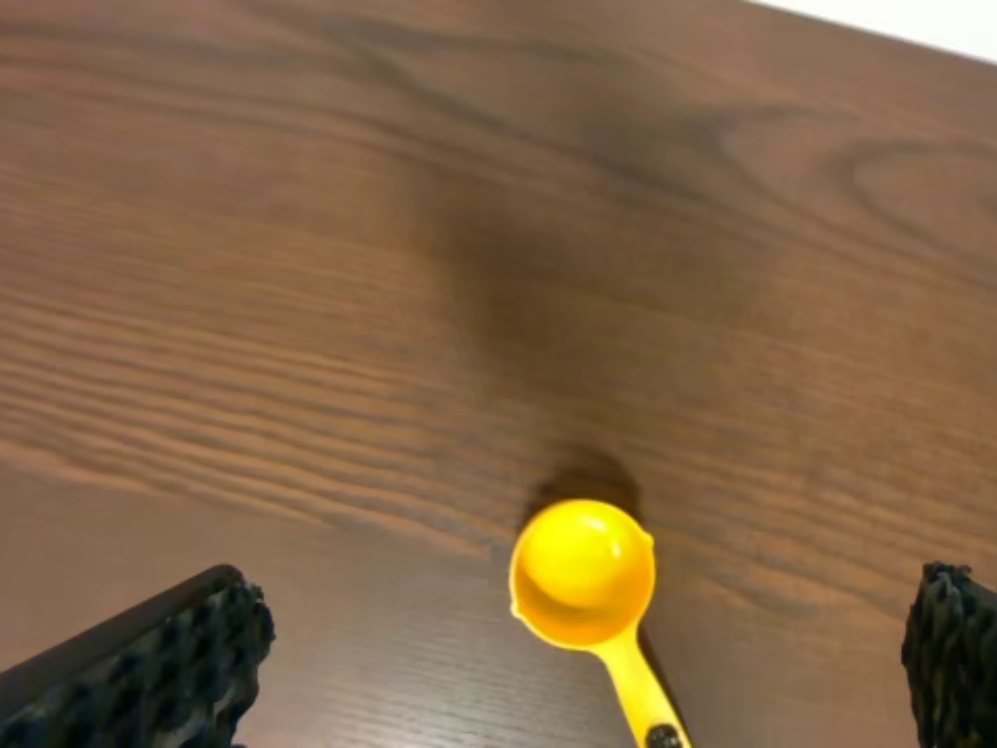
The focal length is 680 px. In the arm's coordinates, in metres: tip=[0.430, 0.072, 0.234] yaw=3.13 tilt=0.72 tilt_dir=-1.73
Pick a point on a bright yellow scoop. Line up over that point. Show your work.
Bright yellow scoop: at (580, 568)
Where the gripper would land: (529, 567)
Gap right in the picture ≈ 0.025 m
Gap up in the picture ≈ -0.001 m
Picture right, in the arm's axes = (cos(yaw), sin(yaw)) = (cos(3.13), sin(3.13)) = (-1.000, 0.012)
Picture up, in the arm's axes = (-sin(yaw), cos(yaw)) = (-0.012, -1.000)
Move = gap right × picture right + gap up × picture up = 0.025 × (-1.000, 0.012) + (-0.001) × (-0.012, -1.000) = (-0.025, 0.001) m
Target = tip + move = (0.430, 0.072) + (-0.025, 0.001) = (0.405, 0.073) m
Distance to move = √((-0.025)² + 0.001²) = 0.025 m
Lined up already (within 0.02 m)? 0.025 ≥ 0.02, so no
